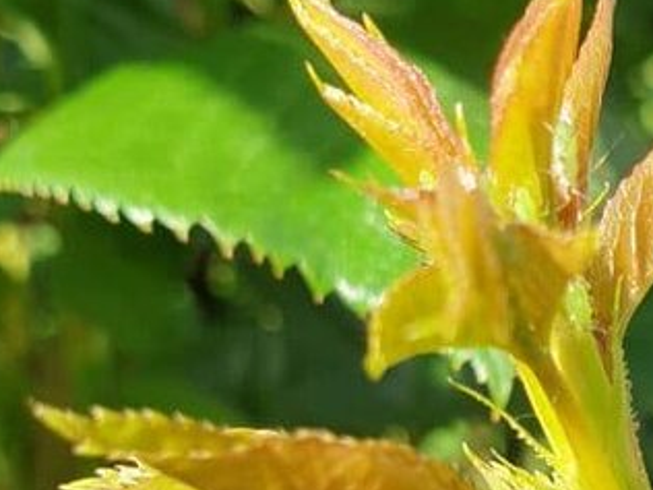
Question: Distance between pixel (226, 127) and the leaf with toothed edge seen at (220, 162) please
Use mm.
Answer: Approx. 8 mm.

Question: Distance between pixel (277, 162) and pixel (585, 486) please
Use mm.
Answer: Approx. 101 mm.

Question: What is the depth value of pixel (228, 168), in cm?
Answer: Approx. 27.7 cm.

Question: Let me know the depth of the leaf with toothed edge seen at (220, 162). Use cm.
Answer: Approx. 27.8 cm.

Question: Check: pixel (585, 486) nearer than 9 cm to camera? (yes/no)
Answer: No.

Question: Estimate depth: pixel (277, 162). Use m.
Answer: Approx. 0.276 m.

